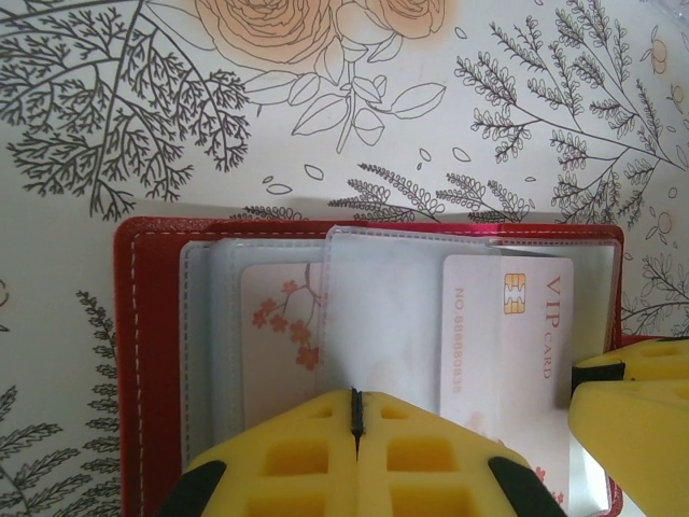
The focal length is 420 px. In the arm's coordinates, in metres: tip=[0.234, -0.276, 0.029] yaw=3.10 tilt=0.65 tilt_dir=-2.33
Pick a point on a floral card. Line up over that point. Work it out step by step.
Floral card: pixel (282, 335)
Spot straight below the gripper: (328, 394)
Gap right in the picture ≈ -0.016 m
Gap up in the picture ≈ 0.018 m
Picture right, in the arm's axes = (cos(yaw), sin(yaw)) = (cos(3.10), sin(3.10)) = (-0.999, 0.042)
Picture up, in the arm's axes = (-sin(yaw), cos(yaw)) = (-0.042, -0.999)
Move = gap right * picture right + gap up * picture up = -0.016 * (-0.999, 0.042) + 0.018 * (-0.042, -0.999) = (0.015, -0.019) m
Target = tip + move = (0.234, -0.276) + (0.015, -0.019) = (0.249, -0.295) m
Distance to move = sqrt(0.015^2 + (-0.019)^2) = 0.024 m
Lined up before the move (within 0.02 m)? 0.024 >= 0.02, so no
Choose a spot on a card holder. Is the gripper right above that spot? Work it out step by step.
Card holder: pixel (152, 367)
Spot straight below the gripper: (328, 394)
Gap right in the picture ≈ -0.042 m
Gap up in the picture ≈ 0.012 m
Picture right, in the arm's axes = (cos(yaw), sin(yaw)) = (cos(3.10), sin(3.10)) = (-0.999, 0.042)
Picture up, in the arm's axes = (-sin(yaw), cos(yaw)) = (-0.042, -0.999)
Move = gap right * picture right + gap up * picture up = -0.042 * (-0.999, 0.042) + 0.012 * (-0.042, -0.999) = (0.041, -0.014) m
Target = tip + move = (0.234, -0.276) + (0.041, -0.014) = (0.275, -0.290) m
Distance to move = sqrt(0.041^2 + (-0.014)^2) = 0.043 m
Lined up (within 0.02 m)? 0.043 >= 0.02, so no
